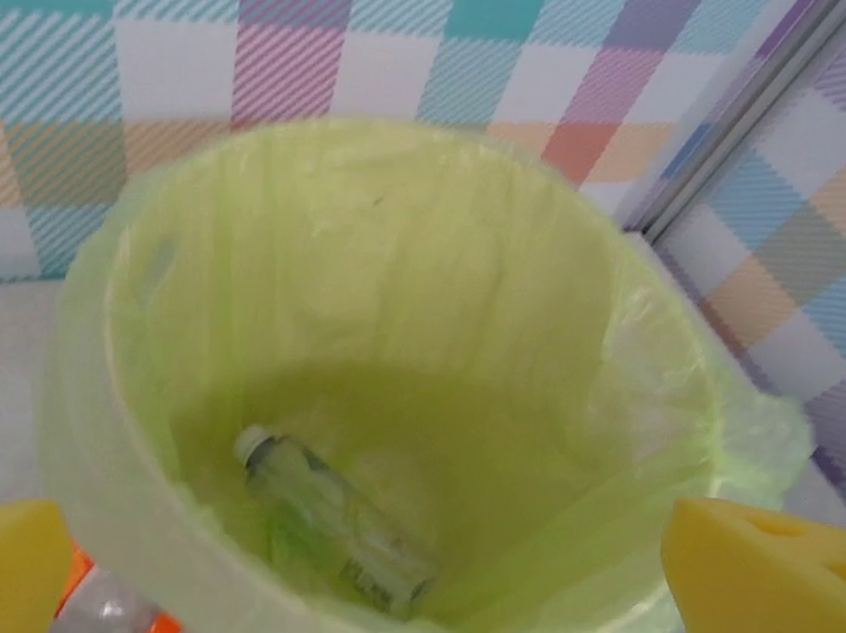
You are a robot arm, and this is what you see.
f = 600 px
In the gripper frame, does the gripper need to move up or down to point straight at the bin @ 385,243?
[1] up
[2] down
2
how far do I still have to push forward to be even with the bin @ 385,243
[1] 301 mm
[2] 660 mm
1
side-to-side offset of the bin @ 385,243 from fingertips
Right: 16 mm.
